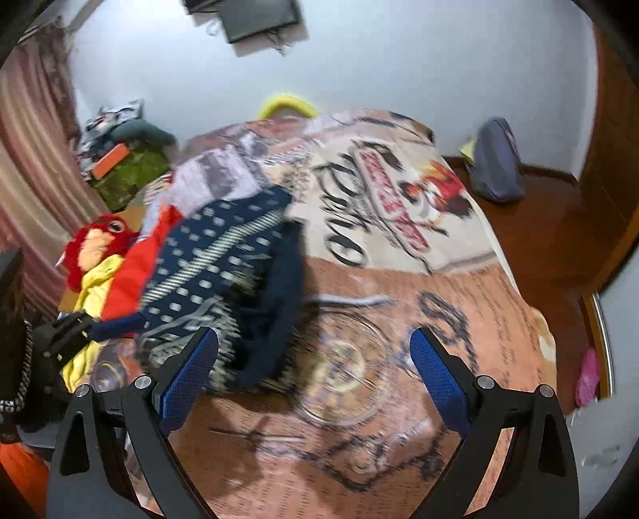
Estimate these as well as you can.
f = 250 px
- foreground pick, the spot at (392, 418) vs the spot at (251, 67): The spot at (392, 418).
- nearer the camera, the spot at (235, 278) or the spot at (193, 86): The spot at (235, 278).
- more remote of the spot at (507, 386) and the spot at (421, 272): The spot at (421, 272).
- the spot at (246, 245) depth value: 0.27 m.
